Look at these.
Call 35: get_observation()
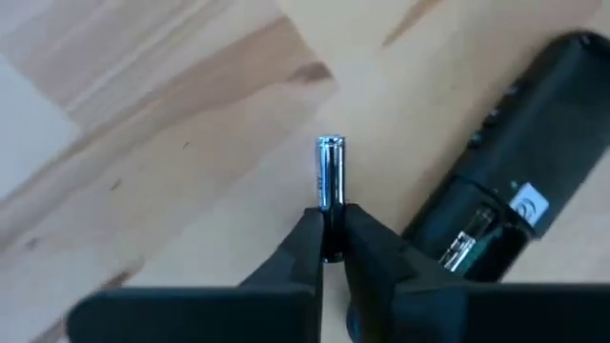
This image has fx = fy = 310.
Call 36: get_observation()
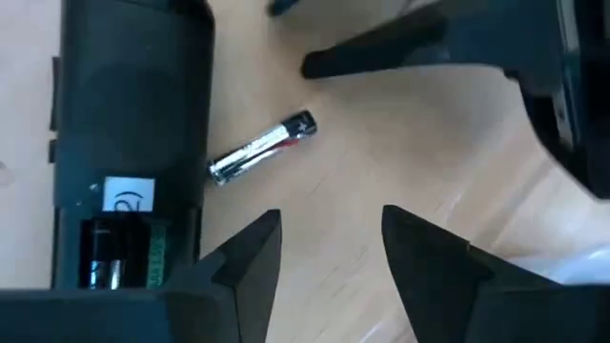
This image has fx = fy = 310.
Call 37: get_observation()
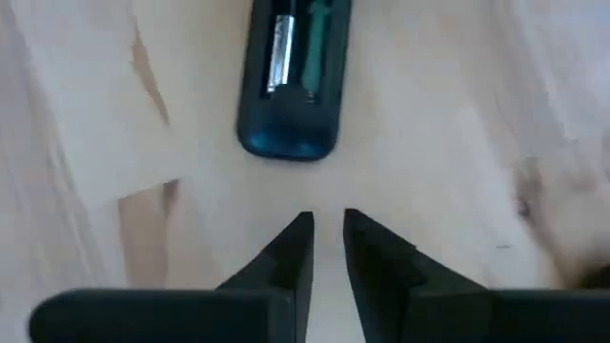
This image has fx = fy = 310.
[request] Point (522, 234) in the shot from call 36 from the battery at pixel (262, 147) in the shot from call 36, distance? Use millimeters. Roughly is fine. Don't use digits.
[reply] one hundred sixty-three millimetres
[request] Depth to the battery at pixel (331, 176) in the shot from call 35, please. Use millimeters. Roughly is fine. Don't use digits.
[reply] ninety-five millimetres
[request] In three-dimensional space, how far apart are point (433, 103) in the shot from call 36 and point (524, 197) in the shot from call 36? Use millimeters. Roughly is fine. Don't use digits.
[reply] eighty-seven millimetres
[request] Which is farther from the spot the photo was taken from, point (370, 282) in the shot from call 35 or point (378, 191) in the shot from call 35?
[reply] point (378, 191) in the shot from call 35
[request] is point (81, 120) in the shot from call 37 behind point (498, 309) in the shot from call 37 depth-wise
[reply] yes
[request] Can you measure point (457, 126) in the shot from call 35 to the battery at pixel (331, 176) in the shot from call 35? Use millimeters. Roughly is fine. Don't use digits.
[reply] forty-nine millimetres
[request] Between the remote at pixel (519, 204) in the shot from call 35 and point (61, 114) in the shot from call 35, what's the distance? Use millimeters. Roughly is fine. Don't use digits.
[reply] one hundred thirty-four millimetres
